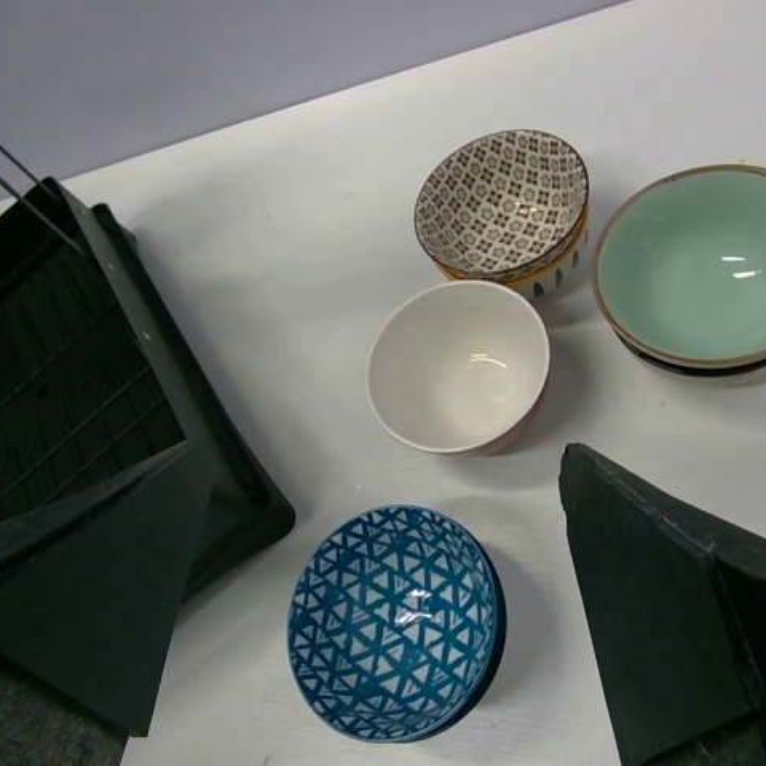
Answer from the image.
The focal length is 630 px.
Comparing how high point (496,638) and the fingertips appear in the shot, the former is lower.
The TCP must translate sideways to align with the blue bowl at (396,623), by 0.1cm right.
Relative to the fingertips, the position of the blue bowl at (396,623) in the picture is lower.
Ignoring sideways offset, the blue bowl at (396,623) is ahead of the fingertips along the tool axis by 4.4cm.
